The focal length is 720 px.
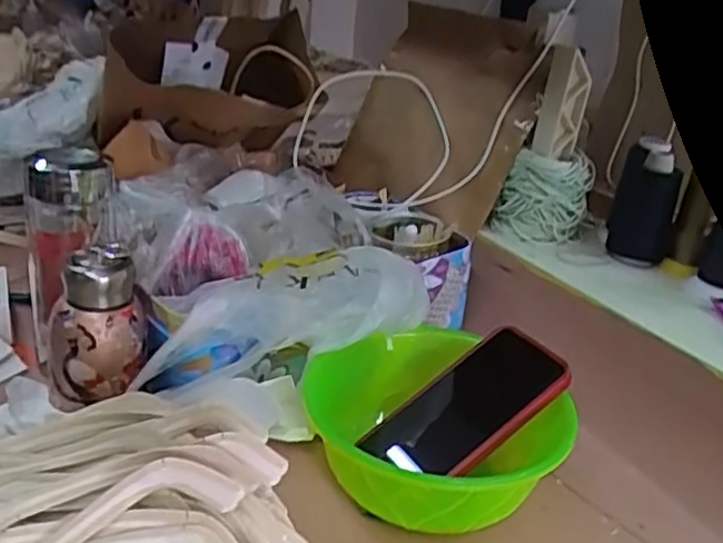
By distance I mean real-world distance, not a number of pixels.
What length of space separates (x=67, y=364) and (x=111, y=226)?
15.1 cm

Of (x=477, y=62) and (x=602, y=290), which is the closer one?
(x=602, y=290)

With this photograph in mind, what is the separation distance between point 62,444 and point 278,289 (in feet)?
0.644

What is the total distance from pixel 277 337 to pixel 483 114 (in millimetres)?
380

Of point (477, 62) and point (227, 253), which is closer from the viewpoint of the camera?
point (227, 253)

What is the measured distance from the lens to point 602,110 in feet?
3.036

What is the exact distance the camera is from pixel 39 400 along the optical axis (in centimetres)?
57.1

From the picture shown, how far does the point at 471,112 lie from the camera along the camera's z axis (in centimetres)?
80.0

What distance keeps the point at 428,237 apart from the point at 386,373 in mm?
164

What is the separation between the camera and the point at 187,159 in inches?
31.75

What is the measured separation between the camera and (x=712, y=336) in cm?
59.0

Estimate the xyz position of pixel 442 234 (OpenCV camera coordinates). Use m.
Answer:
(0.079, -0.037, 0.710)

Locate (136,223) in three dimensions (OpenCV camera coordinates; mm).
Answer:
(-207, -44, 664)

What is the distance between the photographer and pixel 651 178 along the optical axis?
0.727 meters

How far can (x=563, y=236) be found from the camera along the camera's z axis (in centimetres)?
77.5

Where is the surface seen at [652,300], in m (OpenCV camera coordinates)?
(0.264, 0.027, 0.655)

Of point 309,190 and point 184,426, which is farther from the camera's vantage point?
point 309,190

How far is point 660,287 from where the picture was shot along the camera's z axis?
68.8cm

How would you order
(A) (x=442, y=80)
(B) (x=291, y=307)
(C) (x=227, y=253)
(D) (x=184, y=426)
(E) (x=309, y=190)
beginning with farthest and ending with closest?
1. (A) (x=442, y=80)
2. (E) (x=309, y=190)
3. (C) (x=227, y=253)
4. (B) (x=291, y=307)
5. (D) (x=184, y=426)

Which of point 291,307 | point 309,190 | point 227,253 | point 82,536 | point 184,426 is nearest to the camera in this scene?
point 82,536

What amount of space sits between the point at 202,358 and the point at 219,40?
41.5cm

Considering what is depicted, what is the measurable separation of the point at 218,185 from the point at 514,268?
35.2 cm

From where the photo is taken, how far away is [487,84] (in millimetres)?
803
